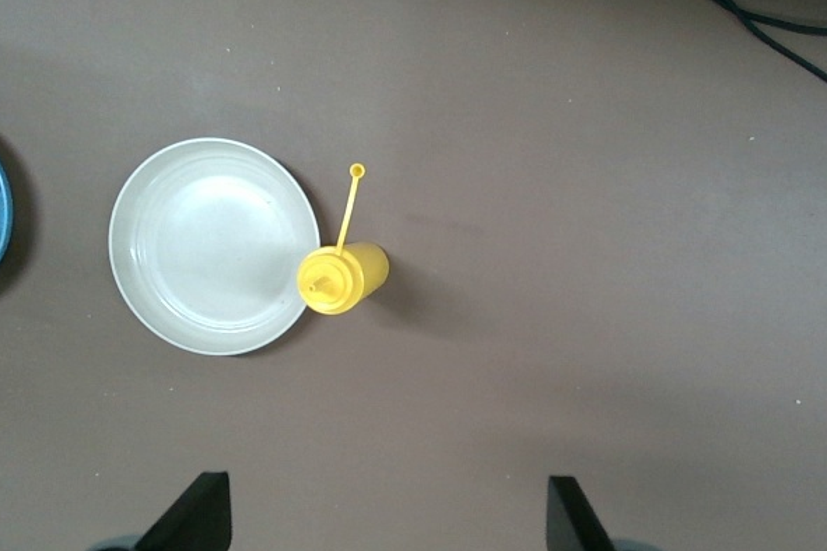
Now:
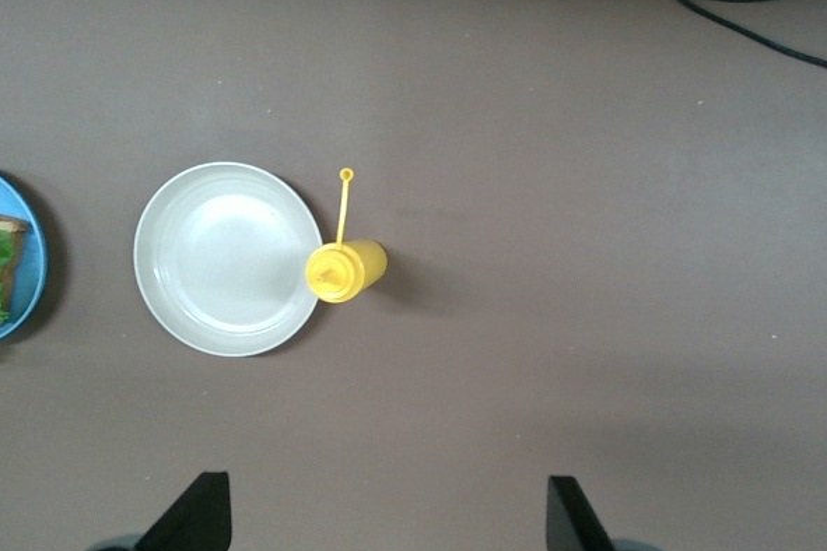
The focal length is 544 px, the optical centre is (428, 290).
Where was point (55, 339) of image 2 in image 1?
[11, 310]
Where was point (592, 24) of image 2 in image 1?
[646, 38]
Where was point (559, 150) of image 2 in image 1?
[592, 171]
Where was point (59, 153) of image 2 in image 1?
[39, 105]
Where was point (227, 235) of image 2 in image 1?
[216, 220]
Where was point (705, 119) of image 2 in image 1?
[755, 158]
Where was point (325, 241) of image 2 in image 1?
[323, 241]
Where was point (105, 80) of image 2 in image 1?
[100, 31]
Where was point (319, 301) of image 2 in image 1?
[309, 308]
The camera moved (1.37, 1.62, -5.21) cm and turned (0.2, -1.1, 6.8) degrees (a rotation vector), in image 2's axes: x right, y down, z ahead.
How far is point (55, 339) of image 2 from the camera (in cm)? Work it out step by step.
Same point in image 1: (11, 310)
Lens distortion: small
Corrected for the turn = (11, 310) rotated by (-0.2, 1.1, -6.8) degrees = (33, 360)
Parallax in x = 33 - 55 = -22 px
Pixels from centre = 33 - 428 = -395 px
Depth = (focal length * move right - pixels from centre * move ahead) / parallax = (544 * 1.37 - (-395) * (-5.21)) / (-22) = (745.28 - 2057.95) / (-22) = -1312.67 / (-22) = 59.7 cm
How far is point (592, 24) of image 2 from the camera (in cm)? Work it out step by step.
Same point in image 1: (646, 38)
Lens distortion: small
Corrected for the turn = (646, 38) rotated by (-0.2, 1.1, -6.8) degrees = (626, 14)
Parallax in x = 626 - 592 = 34 px
Pixels from centre = 626 - 428 = 198 px
Depth = (focal length * move right - pixels from centre * move ahead) / parallax = (544 * 1.37 - 198 * (-5.21)) / 34 = (745.28 - (-1031.58)) / 34 = 1776.86 / 34 = 52.3 cm
